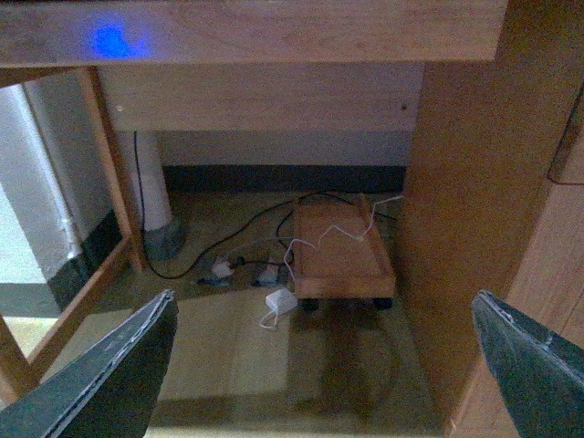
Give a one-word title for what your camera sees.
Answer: Underdesk
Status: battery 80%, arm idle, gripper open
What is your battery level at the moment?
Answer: It's at 80%
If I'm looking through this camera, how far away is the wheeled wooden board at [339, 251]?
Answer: 101.5 cm.
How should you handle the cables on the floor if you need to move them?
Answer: Gently, without yanking them
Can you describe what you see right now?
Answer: I'm looking under a piece of wooden furniture, where cables and white adapters lie on the floor around a low wooden board on wheels, with my two gripper fingers at the sides.
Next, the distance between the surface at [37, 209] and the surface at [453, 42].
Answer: 92.9 cm.
